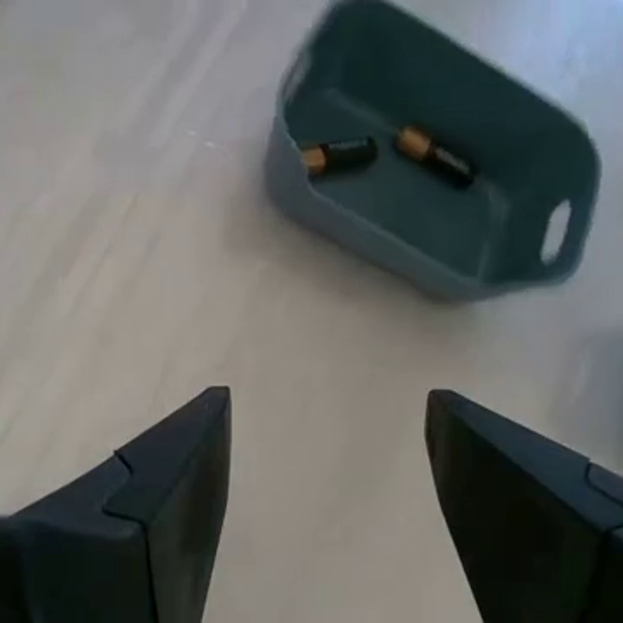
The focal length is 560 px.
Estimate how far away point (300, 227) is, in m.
0.290
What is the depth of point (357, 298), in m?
0.287
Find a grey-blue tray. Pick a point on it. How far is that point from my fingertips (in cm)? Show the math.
Where the fingertips would meet: at (312, 416), depth ≈ 11.0 cm
Grey-blue tray: at (516, 220), depth ≈ 31.0 cm
Ahead = object depth - fingertip depth = 31.0 - 11.0 = 20.0 cm
Right of the fingertips ≈ 13.2 cm
Down from the fingertips ≈ -7.3 cm
Distance = sqrt(ahead^2 + right^2 + down^2) = sqrt(20.0^2 + 13.2^2 + (-7.3)^2) = 25.1 cm
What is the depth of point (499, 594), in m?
0.073
